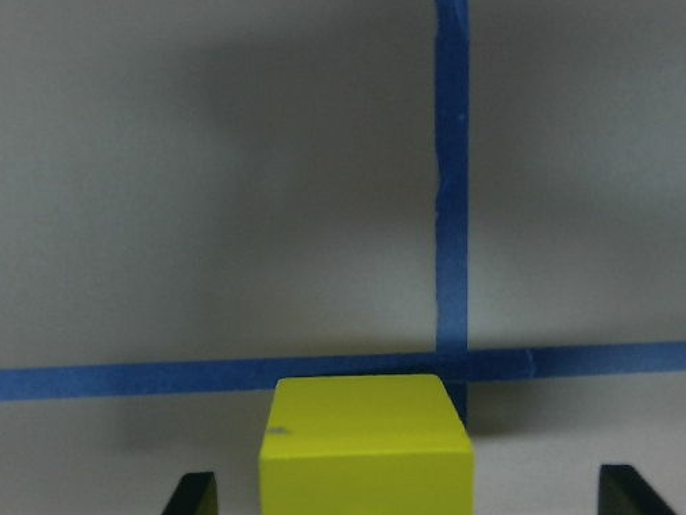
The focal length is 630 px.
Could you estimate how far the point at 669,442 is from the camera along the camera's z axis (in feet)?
0.644

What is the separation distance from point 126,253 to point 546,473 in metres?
0.146

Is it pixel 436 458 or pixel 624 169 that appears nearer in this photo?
pixel 436 458

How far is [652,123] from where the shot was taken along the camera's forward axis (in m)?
0.181

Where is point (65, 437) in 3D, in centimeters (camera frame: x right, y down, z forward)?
(-8.4, 5.4, 19.1)

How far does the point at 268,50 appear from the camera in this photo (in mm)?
176

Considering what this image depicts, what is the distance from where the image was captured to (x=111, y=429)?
191mm

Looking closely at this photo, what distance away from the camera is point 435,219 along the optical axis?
0.184m

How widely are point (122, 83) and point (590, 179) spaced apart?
13.7cm

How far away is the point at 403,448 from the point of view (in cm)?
14.2

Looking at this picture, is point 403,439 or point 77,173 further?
point 77,173

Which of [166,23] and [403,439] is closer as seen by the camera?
[403,439]

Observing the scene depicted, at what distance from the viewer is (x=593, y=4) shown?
0.176m

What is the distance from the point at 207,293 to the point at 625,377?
131 mm

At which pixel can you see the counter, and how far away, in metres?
(191,135), 0.178 metres

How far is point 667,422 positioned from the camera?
0.195 m

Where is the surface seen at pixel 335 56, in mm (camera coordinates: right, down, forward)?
(-2, -57, 176)

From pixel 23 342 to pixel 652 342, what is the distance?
19.0cm
